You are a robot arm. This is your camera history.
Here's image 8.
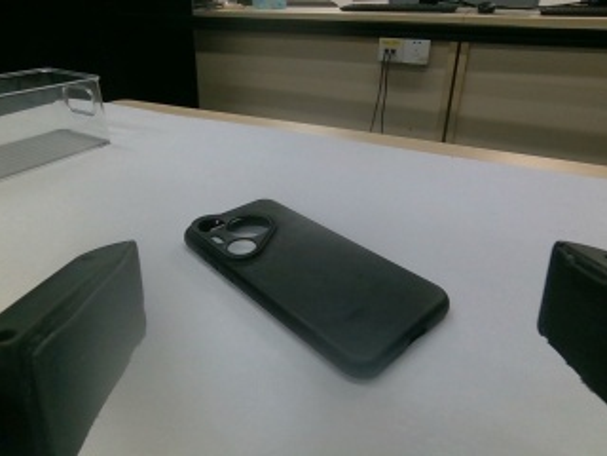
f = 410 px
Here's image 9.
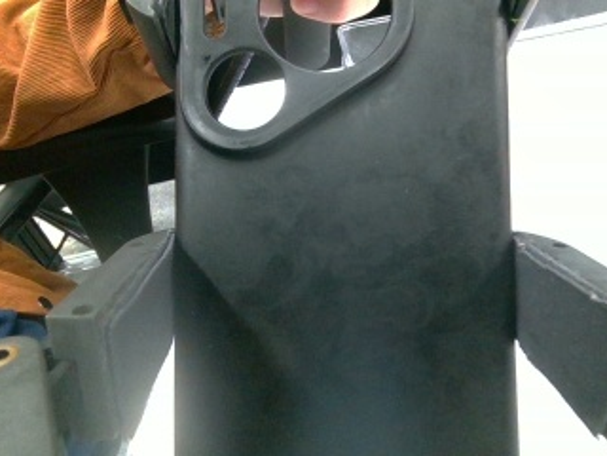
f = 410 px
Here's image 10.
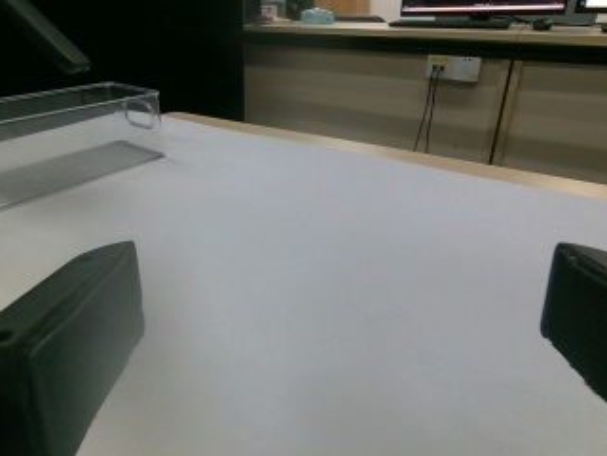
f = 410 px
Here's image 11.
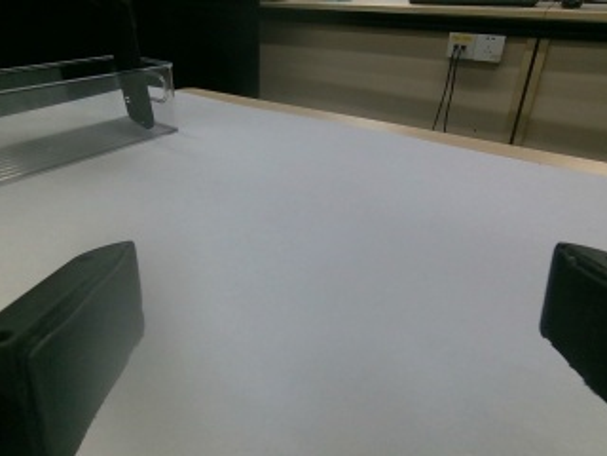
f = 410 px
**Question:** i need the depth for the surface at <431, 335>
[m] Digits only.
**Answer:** 0.198

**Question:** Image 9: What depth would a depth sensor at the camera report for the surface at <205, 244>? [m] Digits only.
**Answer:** 0.085

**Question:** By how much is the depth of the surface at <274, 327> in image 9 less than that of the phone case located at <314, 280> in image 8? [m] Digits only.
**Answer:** 0.146

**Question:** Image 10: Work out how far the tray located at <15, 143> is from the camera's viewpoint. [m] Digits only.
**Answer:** 0.344

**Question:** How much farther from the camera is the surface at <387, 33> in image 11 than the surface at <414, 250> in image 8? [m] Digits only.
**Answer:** 1.191

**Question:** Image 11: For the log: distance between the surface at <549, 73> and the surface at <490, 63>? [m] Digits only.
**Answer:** 0.176

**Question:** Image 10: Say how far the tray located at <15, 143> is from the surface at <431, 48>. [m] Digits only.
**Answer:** 1.349

